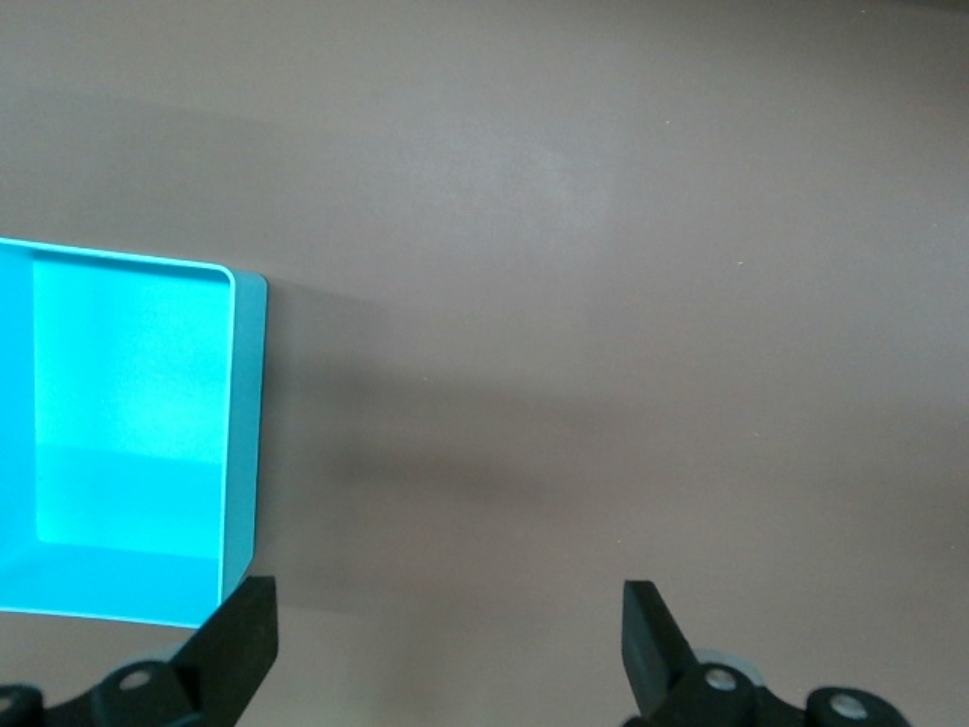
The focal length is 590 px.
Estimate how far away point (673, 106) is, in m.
0.551
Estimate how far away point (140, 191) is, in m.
0.554
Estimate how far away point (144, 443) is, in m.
0.591
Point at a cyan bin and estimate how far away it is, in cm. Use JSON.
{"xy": [132, 352], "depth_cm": 57.7}
